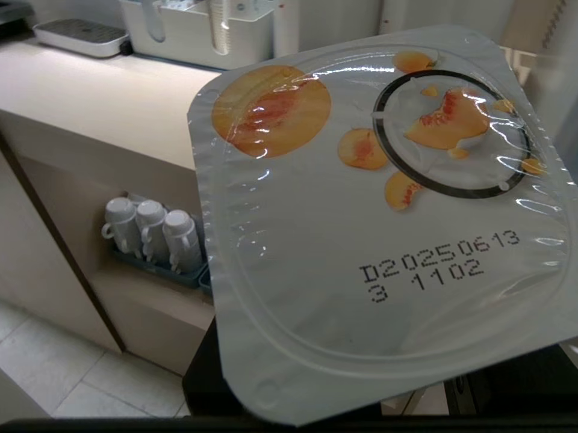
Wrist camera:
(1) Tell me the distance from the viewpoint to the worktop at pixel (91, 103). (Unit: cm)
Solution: 69.6cm
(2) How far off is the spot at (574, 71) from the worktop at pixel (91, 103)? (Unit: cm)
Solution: 72.1cm
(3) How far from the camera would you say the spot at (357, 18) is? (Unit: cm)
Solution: 66.7cm
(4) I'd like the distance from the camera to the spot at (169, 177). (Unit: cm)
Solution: 59.4cm
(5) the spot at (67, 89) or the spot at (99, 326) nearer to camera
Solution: the spot at (67, 89)
